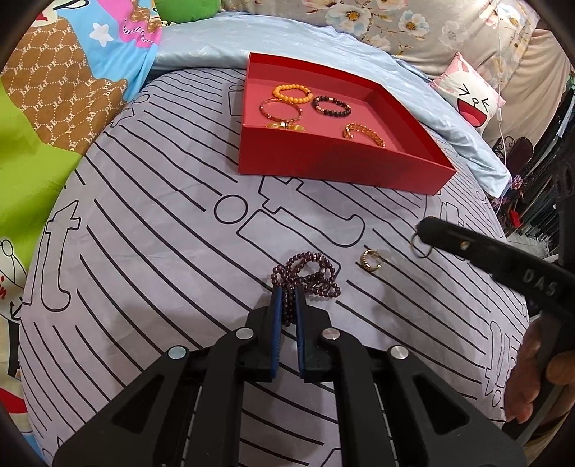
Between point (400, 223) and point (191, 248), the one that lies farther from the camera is point (400, 223).
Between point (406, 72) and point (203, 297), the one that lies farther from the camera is point (406, 72).
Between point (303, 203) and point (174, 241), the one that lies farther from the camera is point (303, 203).
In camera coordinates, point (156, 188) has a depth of 6.0 inches.
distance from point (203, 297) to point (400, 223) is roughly 7.2 inches
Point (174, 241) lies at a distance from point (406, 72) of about 45.6 inches.
